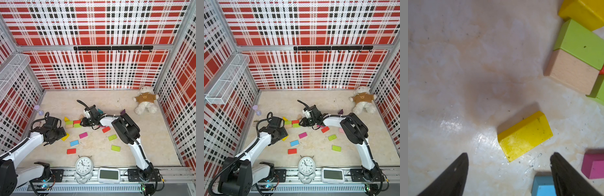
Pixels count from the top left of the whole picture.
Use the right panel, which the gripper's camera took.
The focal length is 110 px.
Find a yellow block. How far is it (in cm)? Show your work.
Pixel: (524, 135)
Opposite edges: (502, 149), (548, 122)
Apparent size = √((548 - 502)² + (149 - 122)²) = 53 px
Real size ≈ 6.0 cm
Depth = focal length × real size / apparent size = 110 × 6.0 / 53 = 12.5 cm
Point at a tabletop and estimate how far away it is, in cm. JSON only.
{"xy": [418, 67], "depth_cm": 10.9}
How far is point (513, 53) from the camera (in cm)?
12.4
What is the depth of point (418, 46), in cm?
10.6
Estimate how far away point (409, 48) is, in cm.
10.5
